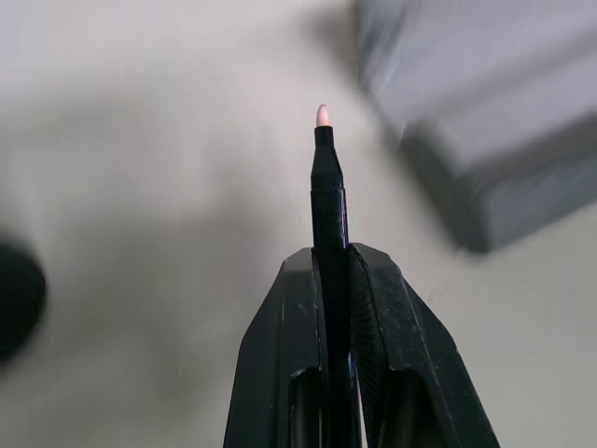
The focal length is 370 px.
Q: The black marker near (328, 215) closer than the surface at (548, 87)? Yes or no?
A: Yes.
